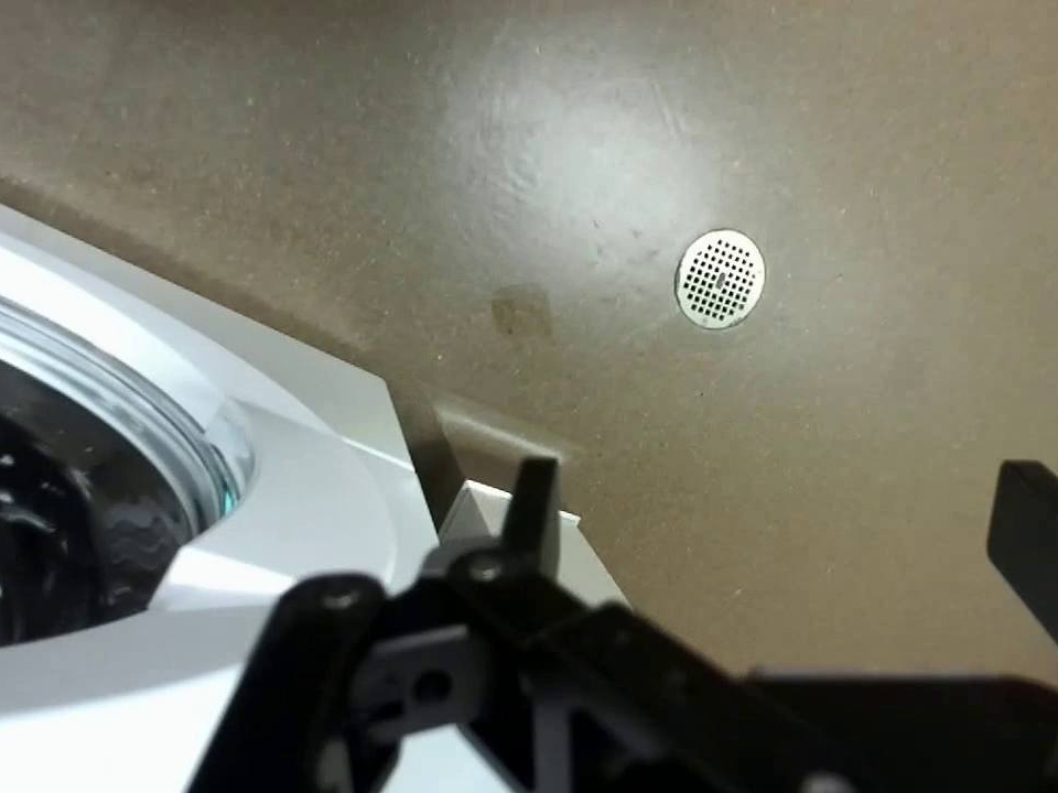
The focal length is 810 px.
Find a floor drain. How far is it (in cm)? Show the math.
Position in the image: (719, 279)
Edge pixels: (697, 324), (742, 233)
Apparent span = sqrt((742 - 697)**2 + (324 - 233)**2) = 102 px
Actual span ~ 13.7 cm
Distance from the camera = focal length * actual span / apparent span = 810 * 13.7 / 102 = 108.8 cm
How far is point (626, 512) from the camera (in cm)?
116.9
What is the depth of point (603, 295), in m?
1.05
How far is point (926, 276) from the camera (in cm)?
123.1
